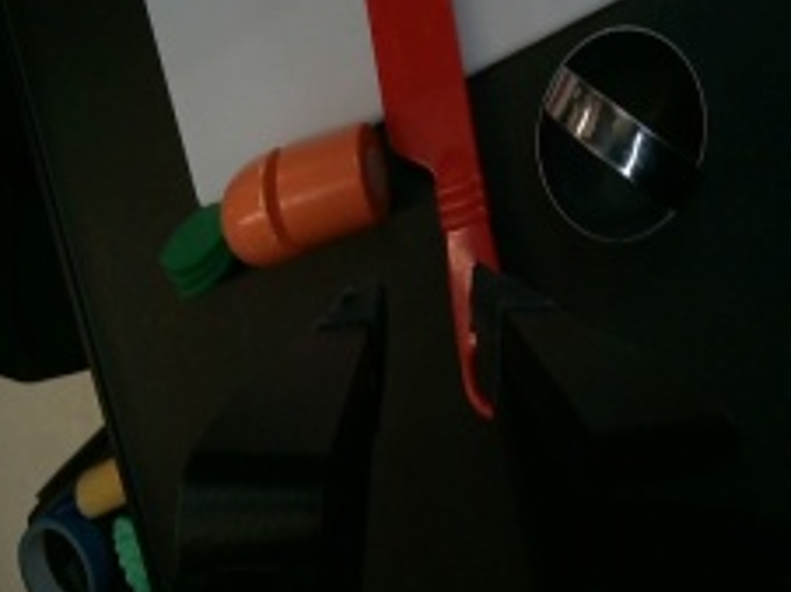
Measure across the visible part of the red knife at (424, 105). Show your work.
Real size ≈ 3.5 cm
Edge pixels: (386, 111), (466, 99)
Apparent size = √((466 - 386)² + (111 - 99)²) = 81 px
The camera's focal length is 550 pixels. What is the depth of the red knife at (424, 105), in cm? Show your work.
Distance = focal length × real size / apparent size = 550 × 3.5 / 81 = 23.8 cm
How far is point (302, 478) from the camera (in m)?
0.07
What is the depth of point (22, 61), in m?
0.32
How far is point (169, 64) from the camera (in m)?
0.28
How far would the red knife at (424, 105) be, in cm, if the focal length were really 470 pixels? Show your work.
Distance = focal length × real size / apparent size = 470 × 3.5 / 81 = 20.3 cm
